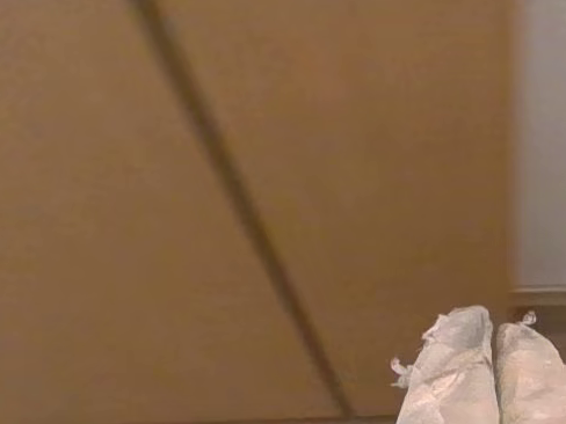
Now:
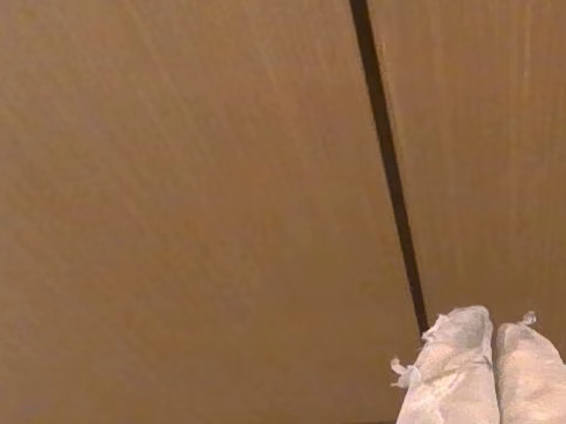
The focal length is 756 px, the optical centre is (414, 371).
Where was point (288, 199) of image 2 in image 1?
[136, 197]
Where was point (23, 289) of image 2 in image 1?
out of view
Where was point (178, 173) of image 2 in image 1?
[23, 170]
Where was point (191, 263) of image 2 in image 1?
[60, 258]
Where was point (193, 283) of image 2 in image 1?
[66, 277]
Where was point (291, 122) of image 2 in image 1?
[118, 122]
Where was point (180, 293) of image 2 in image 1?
[56, 287]
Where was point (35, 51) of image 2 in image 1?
out of view
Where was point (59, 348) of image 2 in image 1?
out of view
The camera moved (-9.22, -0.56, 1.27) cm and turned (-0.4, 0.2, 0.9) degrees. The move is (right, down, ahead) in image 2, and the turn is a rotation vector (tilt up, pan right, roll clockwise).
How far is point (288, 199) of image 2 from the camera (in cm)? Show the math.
Same point in image 1: (136, 197)
Lens distortion: small
With the camera's turn undone = (136, 197) rotated by (0.4, -0.2, -0.9) degrees = (130, 196)
Disparity in x = 130 − 288 = -158 px
Pixels from centre = 130 − 414 = -284 px
Depth = (focal length × move right − pixels from centre × move ahead) ÷ disparity = (756 × (-9.22) − (-284) × 1.27) ÷ (-158) = (-6970.32 − (-360.68)) ÷ (-158) = -6609.64 ÷ (-158) = 41.8 cm
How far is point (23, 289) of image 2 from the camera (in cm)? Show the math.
Same point in image 1: out of view, so can't triangulate
Depth ≈ 49.2 cm
